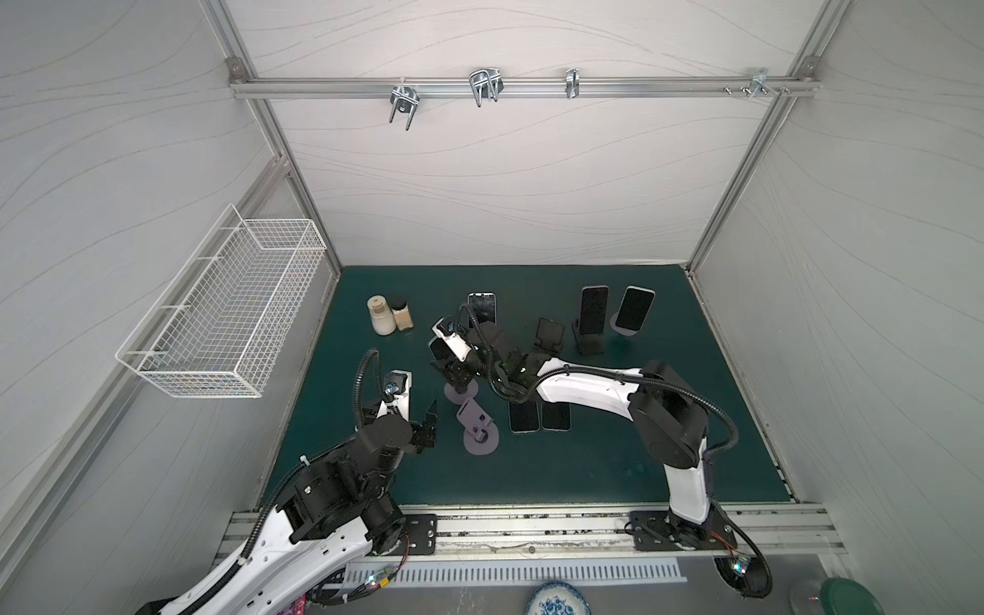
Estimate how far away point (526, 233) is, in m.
1.17
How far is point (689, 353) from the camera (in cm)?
104.6
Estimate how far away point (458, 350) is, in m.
0.76
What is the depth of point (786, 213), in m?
0.89
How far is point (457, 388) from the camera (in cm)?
96.7
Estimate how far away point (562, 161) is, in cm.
97.4
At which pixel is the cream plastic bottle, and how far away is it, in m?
(384, 324), 1.053 m
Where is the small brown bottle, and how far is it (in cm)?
(401, 309), 101.5 cm
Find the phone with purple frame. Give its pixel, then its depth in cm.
(590, 295), 97.4 cm
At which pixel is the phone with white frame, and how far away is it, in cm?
(635, 307), 96.4 cm
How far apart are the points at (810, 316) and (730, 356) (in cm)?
30.1
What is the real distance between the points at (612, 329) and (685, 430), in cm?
59.7
